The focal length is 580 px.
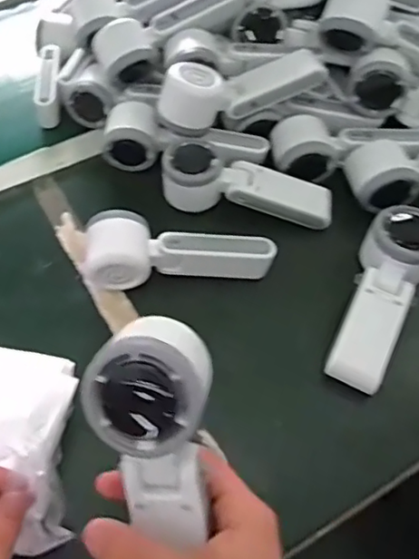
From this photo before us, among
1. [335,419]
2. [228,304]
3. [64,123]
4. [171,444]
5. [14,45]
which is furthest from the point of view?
[14,45]

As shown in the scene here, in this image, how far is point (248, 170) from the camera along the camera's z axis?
0.573 meters

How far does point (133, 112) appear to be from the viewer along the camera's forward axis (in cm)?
58.4

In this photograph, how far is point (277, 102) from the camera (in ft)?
1.959

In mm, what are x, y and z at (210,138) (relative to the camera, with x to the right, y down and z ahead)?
(1, -147, 585)

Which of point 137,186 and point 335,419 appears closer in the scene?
point 335,419

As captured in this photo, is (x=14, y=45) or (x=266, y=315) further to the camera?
(x=14, y=45)

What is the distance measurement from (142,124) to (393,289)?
0.285 metres

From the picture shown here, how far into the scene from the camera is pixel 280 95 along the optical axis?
1.893ft

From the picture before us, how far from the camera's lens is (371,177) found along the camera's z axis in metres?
0.575

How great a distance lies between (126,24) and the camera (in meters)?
0.583

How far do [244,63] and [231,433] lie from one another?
1.193ft

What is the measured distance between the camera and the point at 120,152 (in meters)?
0.592

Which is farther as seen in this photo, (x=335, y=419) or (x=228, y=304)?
(x=228, y=304)

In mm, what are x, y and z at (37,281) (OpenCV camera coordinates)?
(-163, 1, 532)

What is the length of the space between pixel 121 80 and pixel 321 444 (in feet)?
1.320

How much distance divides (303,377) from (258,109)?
0.262m

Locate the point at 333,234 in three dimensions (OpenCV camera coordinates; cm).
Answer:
(11.7, -4.7, 58.3)

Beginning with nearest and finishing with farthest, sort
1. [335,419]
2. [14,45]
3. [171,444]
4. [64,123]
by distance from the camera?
[171,444] < [335,419] < [64,123] < [14,45]

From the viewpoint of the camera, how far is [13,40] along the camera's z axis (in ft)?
2.420

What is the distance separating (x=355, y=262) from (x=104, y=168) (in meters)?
0.266

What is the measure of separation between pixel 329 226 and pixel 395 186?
0.238 feet

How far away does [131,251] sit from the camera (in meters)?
0.509
